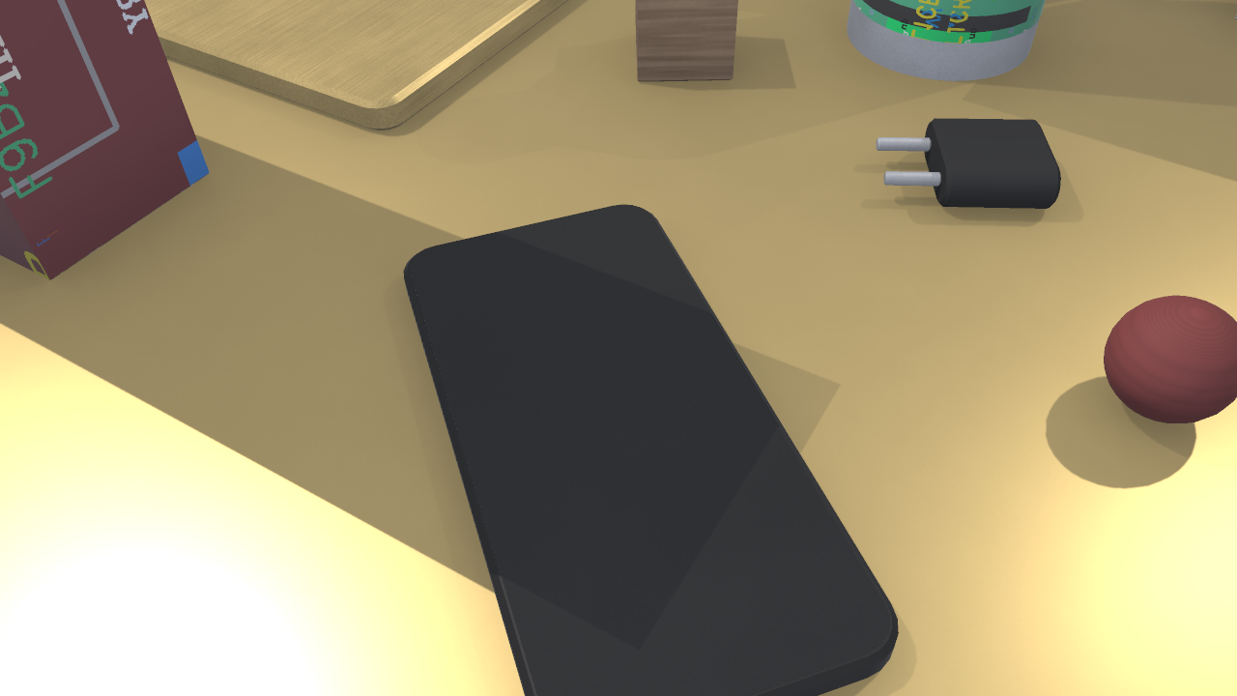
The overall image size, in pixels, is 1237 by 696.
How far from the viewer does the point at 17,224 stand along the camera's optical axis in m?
0.277

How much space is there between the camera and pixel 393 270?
0.960 ft

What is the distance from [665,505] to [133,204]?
0.656ft

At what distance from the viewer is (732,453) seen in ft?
0.758

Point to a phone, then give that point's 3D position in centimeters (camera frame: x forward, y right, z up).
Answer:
(634,474), at (22.8, 0.4, -2.9)

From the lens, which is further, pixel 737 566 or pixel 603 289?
pixel 603 289

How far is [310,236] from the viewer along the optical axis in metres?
0.305

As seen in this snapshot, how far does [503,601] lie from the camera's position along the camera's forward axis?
0.206 m

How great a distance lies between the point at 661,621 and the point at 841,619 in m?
0.037

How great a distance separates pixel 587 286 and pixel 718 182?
0.073 metres

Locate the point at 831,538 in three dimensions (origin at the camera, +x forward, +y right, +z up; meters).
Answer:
(0.214, 0.046, -0.042)

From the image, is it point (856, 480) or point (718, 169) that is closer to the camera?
point (856, 480)

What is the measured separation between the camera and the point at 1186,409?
0.230 meters

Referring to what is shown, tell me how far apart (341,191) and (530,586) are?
6.61 inches

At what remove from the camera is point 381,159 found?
33.4cm

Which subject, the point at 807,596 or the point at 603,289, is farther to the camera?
the point at 603,289

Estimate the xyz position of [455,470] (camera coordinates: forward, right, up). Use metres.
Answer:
(0.240, -0.040, -0.030)

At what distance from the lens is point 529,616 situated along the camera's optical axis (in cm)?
20.2
